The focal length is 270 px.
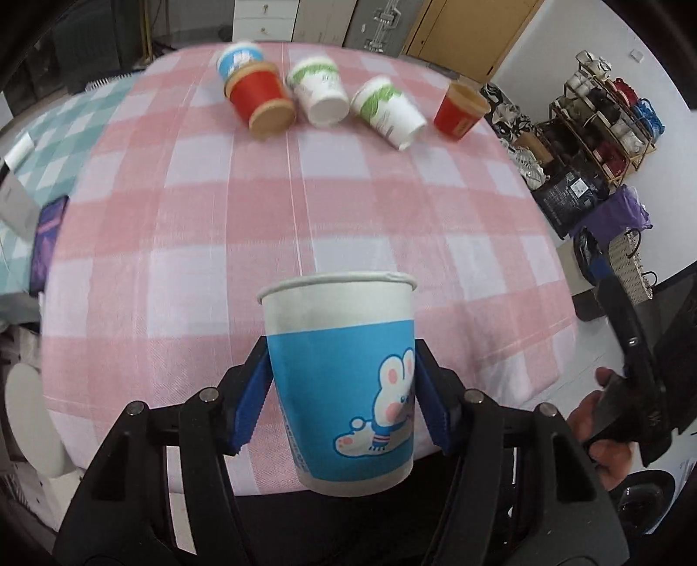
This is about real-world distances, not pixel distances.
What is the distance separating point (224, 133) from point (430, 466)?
0.420 metres

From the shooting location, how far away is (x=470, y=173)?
13.99 inches

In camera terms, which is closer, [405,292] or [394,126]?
[405,292]

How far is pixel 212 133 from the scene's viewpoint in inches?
10.46

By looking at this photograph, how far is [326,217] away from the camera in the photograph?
25.9cm

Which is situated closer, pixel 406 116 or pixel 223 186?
pixel 223 186

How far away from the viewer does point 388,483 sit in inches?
3.44

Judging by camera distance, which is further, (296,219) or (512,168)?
(512,168)

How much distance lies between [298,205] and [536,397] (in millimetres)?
365

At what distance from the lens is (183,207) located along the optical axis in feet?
0.737

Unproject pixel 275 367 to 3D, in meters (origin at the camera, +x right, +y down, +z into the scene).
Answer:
(-0.028, 0.039, 0.105)

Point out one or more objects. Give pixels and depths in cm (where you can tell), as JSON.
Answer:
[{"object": "shoe rack", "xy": [610, 113]}, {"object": "pink checked table", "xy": [304, 196], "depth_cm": 26.2}]

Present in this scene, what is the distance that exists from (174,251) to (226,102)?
0.234 m

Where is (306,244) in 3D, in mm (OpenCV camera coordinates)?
(-32, -28, 243)

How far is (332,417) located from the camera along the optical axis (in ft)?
0.294

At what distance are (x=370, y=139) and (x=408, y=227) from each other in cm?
13.9

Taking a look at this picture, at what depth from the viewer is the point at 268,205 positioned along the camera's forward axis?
0.814 ft

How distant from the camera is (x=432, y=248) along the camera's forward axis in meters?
0.279
